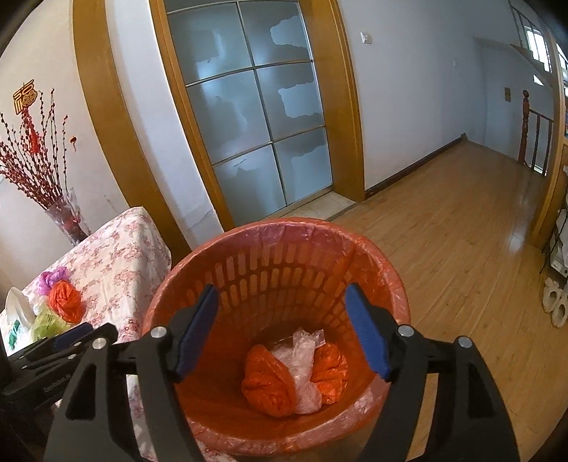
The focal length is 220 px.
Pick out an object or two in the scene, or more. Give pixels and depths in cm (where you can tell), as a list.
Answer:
- stair railing [525, 130]
- orange slotted basket [284, 270]: 34.4 cm
- frosted glass door [255, 115]

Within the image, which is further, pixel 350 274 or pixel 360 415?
pixel 350 274

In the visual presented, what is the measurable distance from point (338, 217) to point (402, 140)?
0.934m

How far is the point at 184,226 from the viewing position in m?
1.001

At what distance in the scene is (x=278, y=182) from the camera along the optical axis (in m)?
1.525

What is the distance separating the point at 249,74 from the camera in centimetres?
107.0

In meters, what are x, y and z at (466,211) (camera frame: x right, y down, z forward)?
(1.405, -0.153, 1.273)

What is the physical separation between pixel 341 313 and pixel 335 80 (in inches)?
54.30

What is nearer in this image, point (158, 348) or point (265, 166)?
point (158, 348)

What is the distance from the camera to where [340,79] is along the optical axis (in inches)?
44.07

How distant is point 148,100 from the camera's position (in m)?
0.659

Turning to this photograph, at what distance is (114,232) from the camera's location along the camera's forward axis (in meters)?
0.403

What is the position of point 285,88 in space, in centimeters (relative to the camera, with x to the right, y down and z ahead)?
(1.3, -91.8, 122.2)

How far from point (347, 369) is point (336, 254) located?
22.8 centimetres

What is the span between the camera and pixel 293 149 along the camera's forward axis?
1.463m

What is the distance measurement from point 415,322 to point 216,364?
891mm

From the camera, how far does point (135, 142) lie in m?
0.699

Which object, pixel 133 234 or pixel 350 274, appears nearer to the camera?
pixel 350 274
